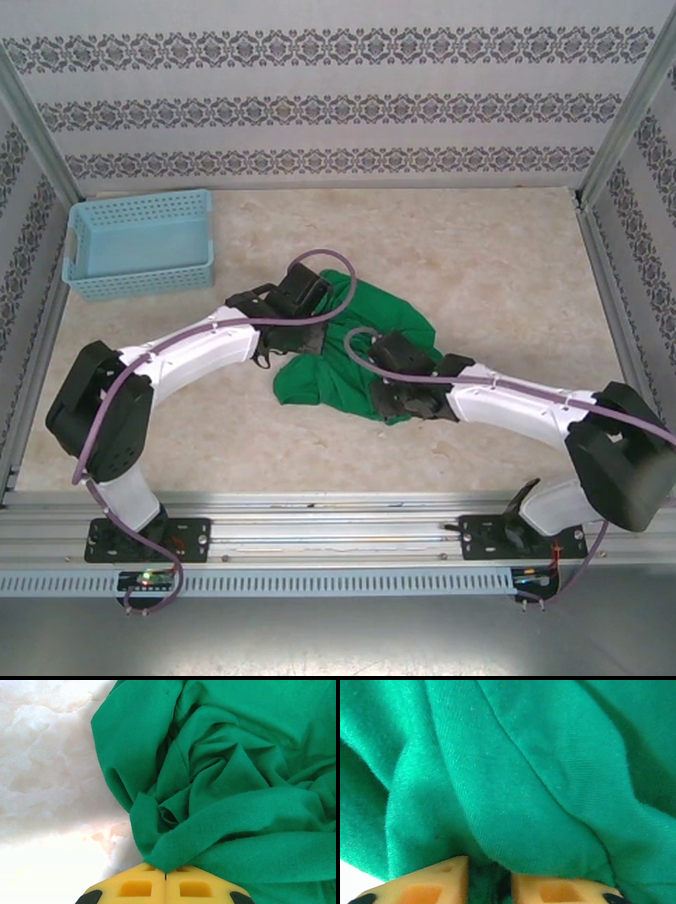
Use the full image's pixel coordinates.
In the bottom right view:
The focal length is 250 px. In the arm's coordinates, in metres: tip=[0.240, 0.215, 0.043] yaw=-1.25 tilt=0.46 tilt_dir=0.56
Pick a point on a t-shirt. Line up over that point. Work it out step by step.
T-shirt: pixel (508, 716)
Going straight down, the gripper lands at: (490, 868)
Gap right in the picture ≈ 0.008 m
Gap up in the picture ≈ 0.052 m
Picture right, in the arm's axes = (cos(yaw), sin(yaw)) = (cos(-1.25), sin(-1.25)) = (0.315, -0.949)
Picture up, in the arm's axes = (-sin(yaw), cos(yaw)) = (0.949, 0.315)
Move = gap right * picture right + gap up * picture up = 0.008 * (0.315, -0.949) + 0.052 * (0.949, 0.315) = (0.052, 0.009) m
New position = tip + move = (0.240, 0.215) + (0.052, 0.009) = (0.292, 0.224) m
Distance to move = sqrt(0.052^2 + 0.009^2) = 0.053 m
Lined up before the move (within 0.02 m)? 0.053 >= 0.02, so no
